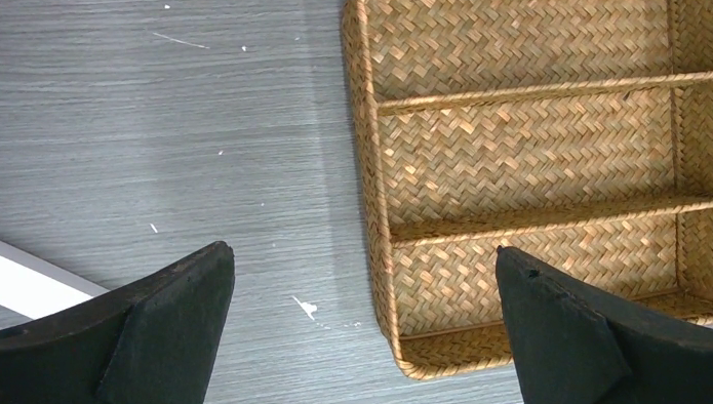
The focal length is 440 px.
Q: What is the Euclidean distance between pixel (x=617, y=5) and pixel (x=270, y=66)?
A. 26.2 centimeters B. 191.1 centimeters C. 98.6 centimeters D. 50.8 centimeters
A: A
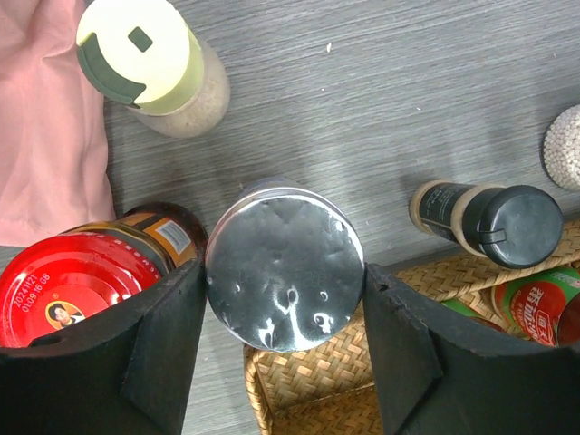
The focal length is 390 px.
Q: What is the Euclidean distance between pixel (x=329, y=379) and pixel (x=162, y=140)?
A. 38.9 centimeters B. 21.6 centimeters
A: B
